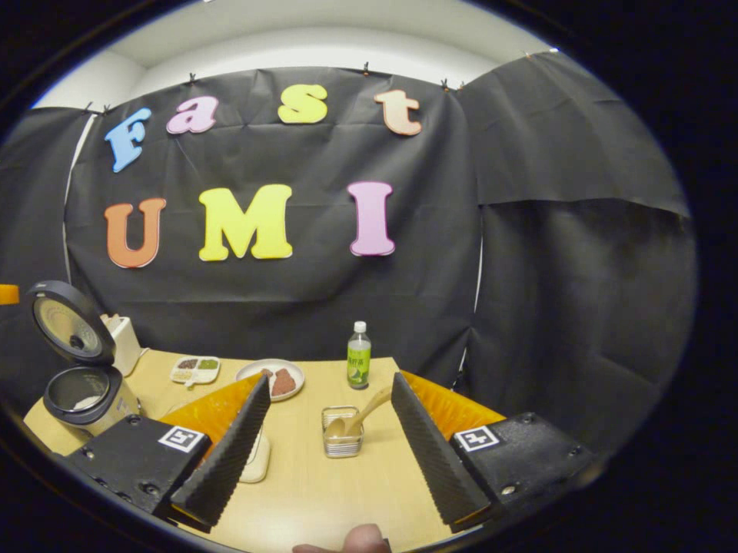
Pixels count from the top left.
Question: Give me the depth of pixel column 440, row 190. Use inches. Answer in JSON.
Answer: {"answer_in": 38.4}

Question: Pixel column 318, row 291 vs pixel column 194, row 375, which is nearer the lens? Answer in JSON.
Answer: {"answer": "pixel column 194, row 375"}

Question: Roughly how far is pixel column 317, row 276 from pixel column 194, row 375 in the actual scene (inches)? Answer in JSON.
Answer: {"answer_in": 23.1}

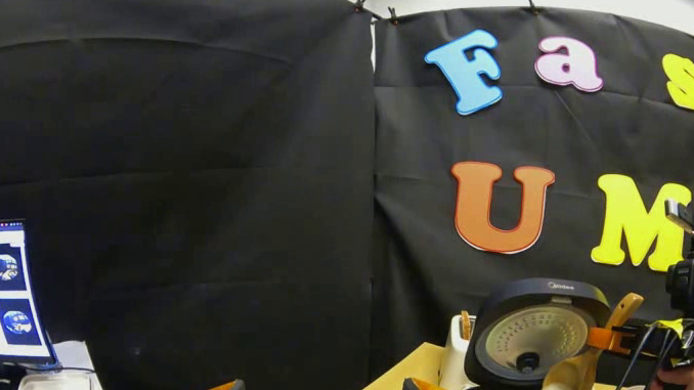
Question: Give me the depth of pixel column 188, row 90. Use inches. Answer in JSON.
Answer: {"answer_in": 26.7}

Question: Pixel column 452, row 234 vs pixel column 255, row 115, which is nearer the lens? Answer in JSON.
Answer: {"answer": "pixel column 255, row 115"}

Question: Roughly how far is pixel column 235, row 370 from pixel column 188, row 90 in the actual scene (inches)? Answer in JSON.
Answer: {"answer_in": 33.2}

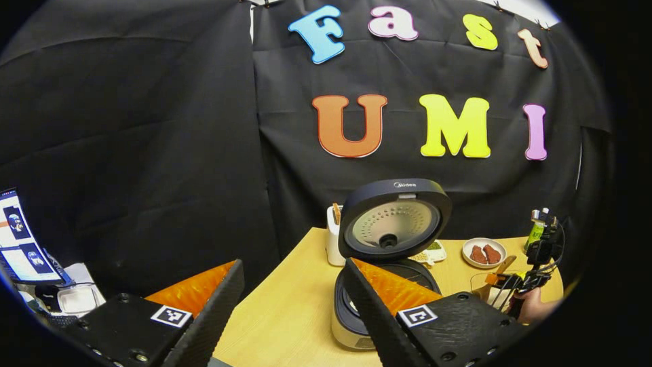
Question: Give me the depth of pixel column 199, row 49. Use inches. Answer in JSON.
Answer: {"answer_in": 22.5}

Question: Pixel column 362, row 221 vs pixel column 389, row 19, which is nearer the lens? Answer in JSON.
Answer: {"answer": "pixel column 362, row 221"}

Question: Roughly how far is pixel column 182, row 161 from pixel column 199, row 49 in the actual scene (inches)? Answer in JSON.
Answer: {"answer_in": 20.0}

